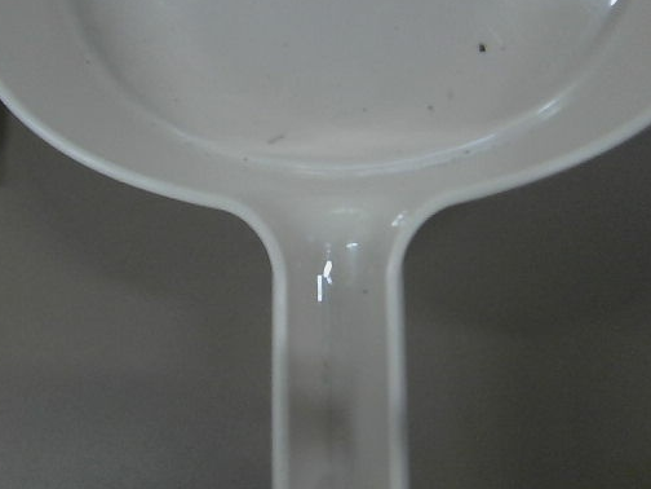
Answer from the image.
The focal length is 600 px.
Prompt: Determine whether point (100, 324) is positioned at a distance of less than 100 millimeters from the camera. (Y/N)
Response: N

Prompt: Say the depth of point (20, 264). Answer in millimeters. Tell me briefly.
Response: It's roughly 279 millimeters from the lens.

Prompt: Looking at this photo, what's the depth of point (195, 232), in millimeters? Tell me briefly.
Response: It's 264 millimeters away.

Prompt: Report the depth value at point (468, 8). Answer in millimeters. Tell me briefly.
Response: Point (468, 8) sits about 193 millimeters away.

